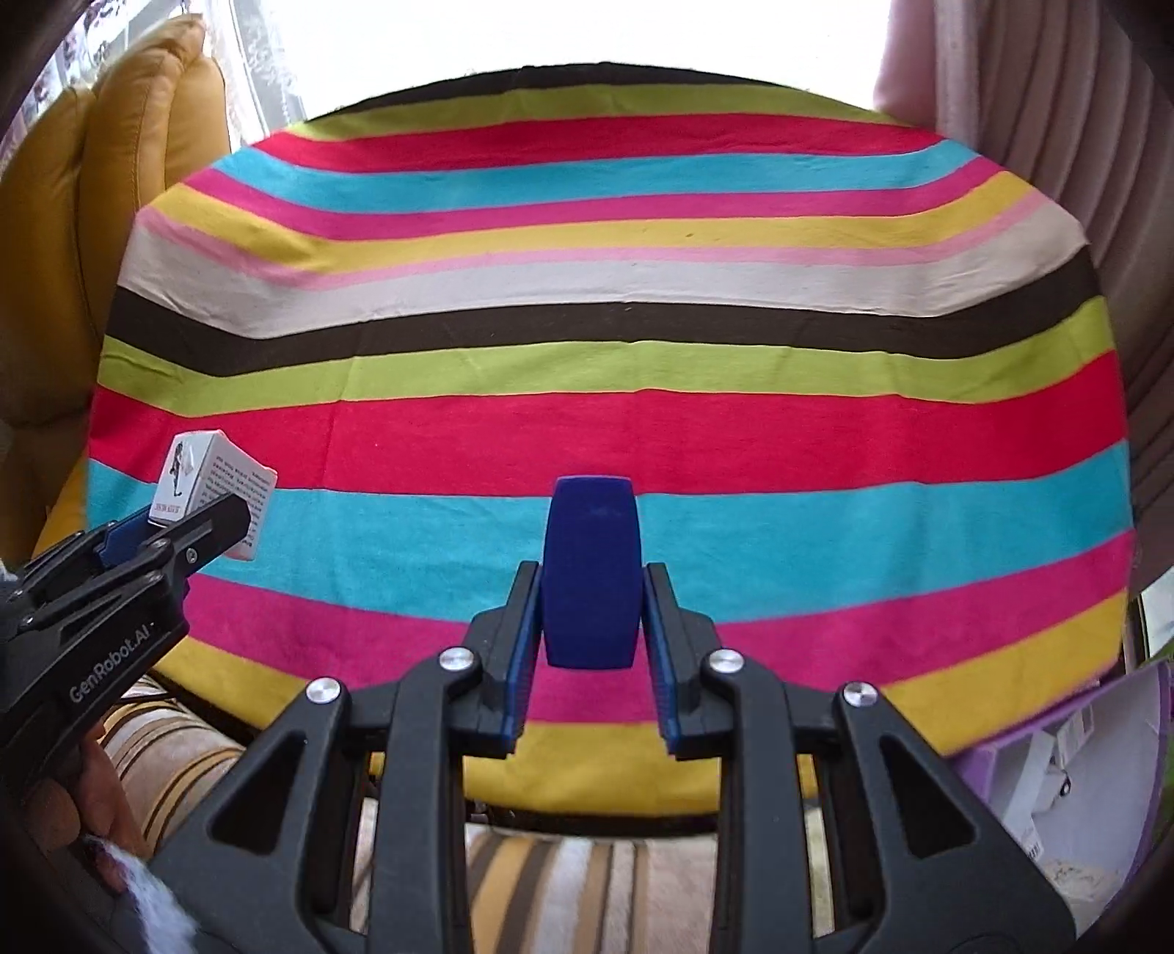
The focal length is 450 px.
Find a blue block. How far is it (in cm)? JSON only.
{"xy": [593, 574], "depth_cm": 9.9}
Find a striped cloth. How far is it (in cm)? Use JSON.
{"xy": [837, 343], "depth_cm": 27.5}
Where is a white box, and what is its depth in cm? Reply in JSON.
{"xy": [205, 465], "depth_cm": 12.0}
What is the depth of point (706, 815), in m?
0.14
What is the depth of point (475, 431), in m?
0.24
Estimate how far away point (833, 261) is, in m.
0.32
